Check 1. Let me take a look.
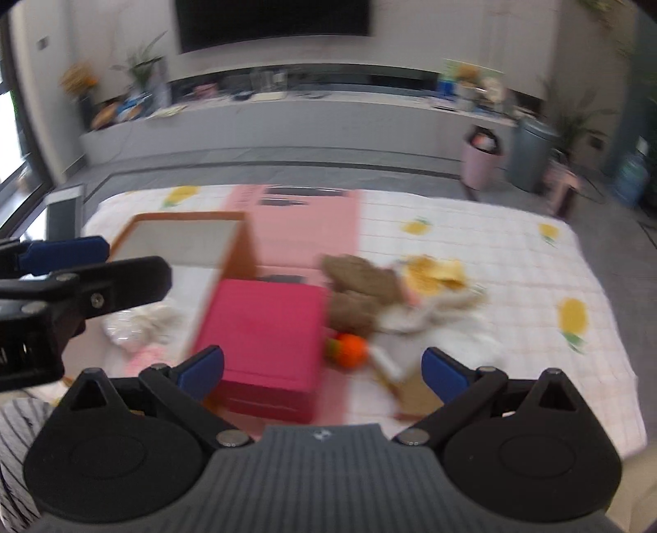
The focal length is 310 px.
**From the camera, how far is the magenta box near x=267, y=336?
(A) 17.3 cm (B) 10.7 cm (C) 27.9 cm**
(C)

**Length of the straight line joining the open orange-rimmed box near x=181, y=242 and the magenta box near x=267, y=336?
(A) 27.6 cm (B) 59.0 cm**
(A)

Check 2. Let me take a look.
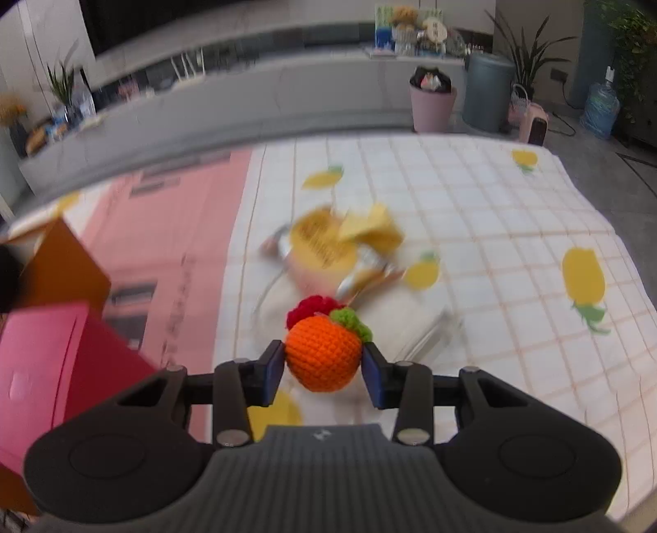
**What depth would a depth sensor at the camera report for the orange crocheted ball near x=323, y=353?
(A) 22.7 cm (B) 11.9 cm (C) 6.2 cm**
(B)

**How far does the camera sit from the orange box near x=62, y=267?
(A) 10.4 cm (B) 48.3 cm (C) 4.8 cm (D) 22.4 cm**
(D)

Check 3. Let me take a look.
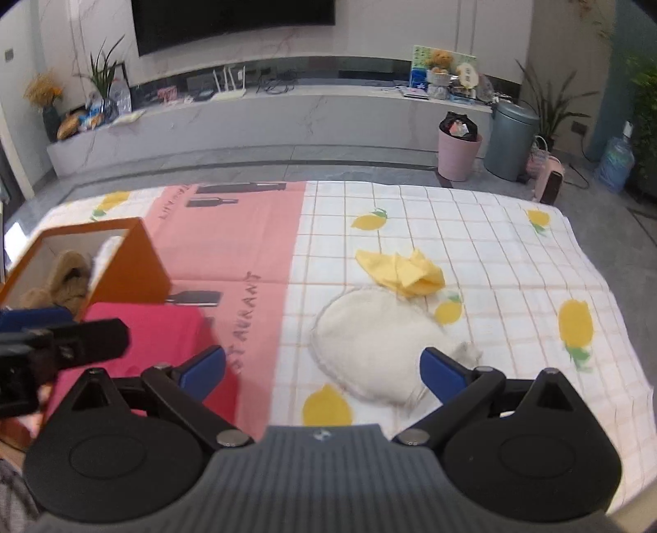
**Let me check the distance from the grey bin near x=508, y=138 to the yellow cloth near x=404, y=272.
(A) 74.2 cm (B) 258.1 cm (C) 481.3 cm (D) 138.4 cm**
(D)

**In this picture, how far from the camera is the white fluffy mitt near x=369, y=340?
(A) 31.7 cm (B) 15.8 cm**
(A)

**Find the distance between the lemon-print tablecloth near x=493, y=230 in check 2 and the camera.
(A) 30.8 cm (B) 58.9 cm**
(A)

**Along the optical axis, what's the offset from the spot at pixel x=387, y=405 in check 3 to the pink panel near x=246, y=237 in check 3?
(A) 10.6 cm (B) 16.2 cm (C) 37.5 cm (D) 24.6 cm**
(B)

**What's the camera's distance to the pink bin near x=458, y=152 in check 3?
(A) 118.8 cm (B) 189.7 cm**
(A)

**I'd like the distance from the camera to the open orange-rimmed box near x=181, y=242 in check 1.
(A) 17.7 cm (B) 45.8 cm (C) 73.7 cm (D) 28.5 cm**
(B)

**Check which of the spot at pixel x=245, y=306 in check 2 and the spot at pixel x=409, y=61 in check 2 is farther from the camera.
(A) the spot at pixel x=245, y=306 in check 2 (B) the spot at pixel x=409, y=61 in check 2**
(B)

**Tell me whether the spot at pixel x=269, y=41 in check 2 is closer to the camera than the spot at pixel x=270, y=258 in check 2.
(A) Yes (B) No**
(B)

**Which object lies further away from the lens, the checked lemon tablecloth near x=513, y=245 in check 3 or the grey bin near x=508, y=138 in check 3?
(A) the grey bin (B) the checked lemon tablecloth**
(A)

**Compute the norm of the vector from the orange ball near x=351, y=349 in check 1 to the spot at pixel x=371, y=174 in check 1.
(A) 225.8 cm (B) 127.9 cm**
(B)

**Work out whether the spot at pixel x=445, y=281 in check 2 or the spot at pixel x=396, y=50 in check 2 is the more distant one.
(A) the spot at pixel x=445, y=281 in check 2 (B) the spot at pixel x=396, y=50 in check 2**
(B)

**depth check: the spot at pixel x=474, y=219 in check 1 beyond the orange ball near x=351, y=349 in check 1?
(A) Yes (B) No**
(A)

